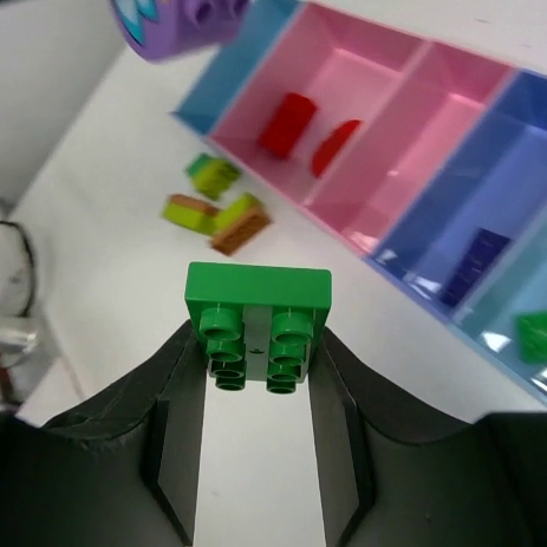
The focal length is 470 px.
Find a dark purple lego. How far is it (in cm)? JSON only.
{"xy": [168, 18], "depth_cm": 14.6}
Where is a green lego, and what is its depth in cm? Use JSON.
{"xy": [546, 333], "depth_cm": 30.0}
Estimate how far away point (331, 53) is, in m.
0.491
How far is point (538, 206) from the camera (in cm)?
34.1
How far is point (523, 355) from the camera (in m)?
0.308
